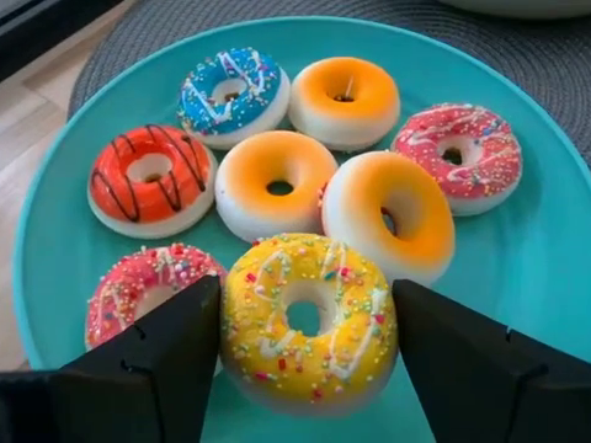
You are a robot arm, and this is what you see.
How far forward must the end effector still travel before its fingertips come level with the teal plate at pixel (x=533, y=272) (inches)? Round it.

That'd be 1 inch.

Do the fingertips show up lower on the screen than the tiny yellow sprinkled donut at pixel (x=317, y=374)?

Nope.

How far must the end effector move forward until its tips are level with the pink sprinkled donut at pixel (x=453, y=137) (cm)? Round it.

That'd be 6 centimeters.

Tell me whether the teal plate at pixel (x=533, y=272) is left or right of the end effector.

It's right for the teal plate at pixel (x=533, y=272).

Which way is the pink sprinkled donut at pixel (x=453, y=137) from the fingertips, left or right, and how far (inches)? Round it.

2 inches to the right.

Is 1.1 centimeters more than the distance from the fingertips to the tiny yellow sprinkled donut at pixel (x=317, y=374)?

Nope.

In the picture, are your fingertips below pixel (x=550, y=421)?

Nope.

